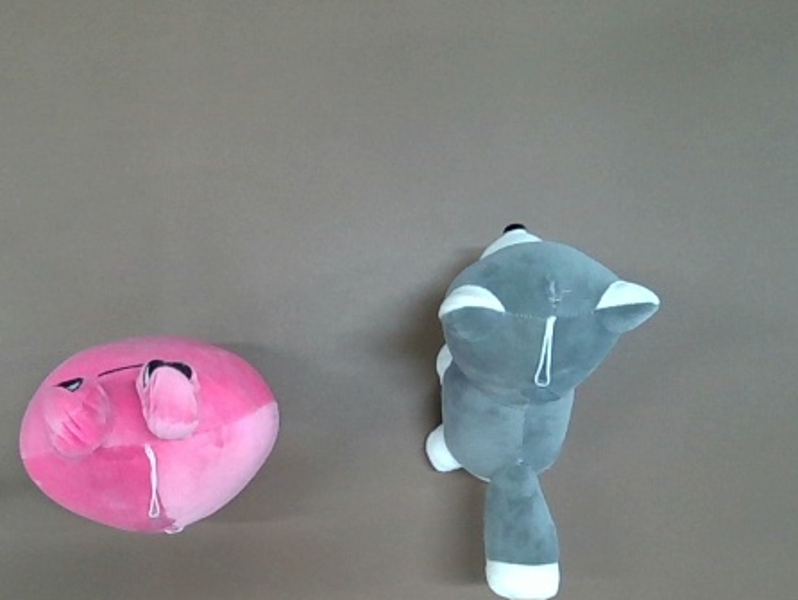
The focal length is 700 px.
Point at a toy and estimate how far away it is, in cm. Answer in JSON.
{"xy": [145, 430], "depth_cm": 44.5}
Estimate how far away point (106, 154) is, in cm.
58.7
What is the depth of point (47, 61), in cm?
58.2
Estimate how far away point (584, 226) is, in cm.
59.1
